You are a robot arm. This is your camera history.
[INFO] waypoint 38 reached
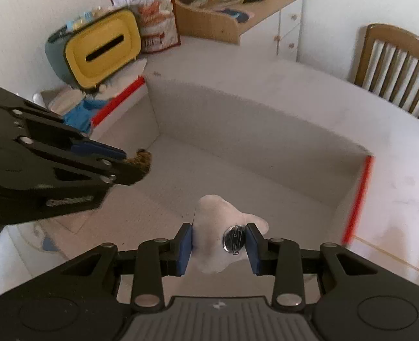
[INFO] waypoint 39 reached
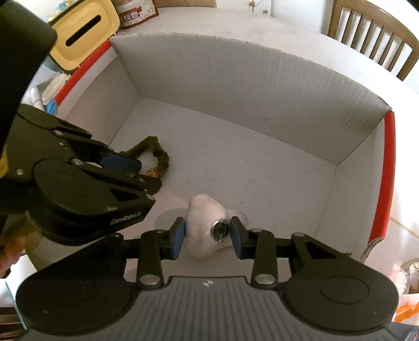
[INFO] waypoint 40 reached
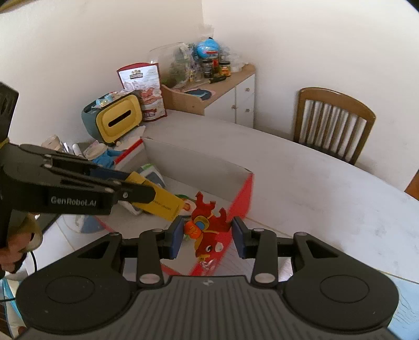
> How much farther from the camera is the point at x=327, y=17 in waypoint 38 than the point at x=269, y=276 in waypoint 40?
73.4 centimeters
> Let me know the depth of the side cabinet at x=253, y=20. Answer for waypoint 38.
55.6 centimeters
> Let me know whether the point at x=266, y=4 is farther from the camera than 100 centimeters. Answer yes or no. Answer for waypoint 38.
no
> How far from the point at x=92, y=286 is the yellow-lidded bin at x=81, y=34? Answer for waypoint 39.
44.7 centimeters
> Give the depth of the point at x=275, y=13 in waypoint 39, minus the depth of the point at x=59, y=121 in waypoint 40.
15.7 centimeters
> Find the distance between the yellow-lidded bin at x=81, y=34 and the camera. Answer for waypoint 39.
25.5 centimeters
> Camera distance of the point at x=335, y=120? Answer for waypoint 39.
13.3 centimeters
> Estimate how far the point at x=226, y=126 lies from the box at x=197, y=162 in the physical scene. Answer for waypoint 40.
29.1 centimeters
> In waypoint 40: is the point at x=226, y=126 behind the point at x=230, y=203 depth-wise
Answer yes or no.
yes
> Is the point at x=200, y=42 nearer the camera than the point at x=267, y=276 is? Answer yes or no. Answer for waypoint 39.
no
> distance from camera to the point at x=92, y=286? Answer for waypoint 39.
4.7 centimeters
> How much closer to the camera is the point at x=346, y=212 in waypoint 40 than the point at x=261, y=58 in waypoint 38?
10.8 centimeters
